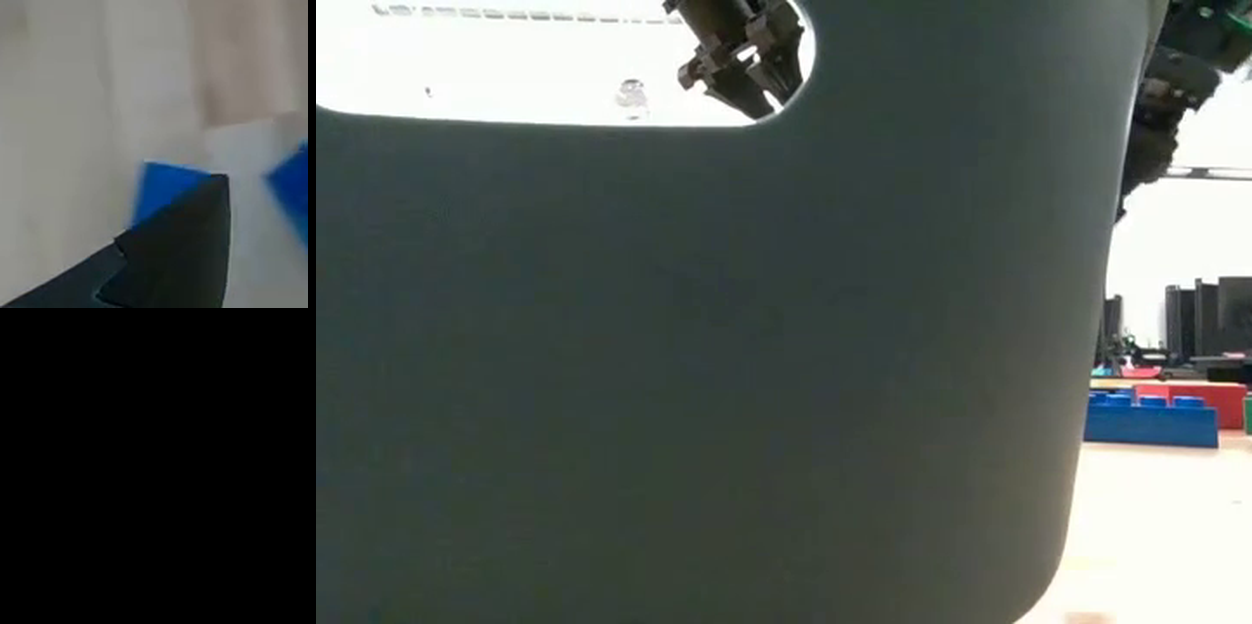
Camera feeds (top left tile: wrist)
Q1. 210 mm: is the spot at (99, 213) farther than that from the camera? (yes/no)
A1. yes

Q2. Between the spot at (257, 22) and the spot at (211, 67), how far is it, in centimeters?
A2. approx. 3.0 cm

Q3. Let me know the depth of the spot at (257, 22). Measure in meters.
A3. approx. 0.247 m

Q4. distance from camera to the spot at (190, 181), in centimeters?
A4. approx. 23.4 cm

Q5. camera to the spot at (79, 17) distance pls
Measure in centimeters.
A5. approx. 28.9 cm

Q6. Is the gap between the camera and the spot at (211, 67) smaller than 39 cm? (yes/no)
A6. yes

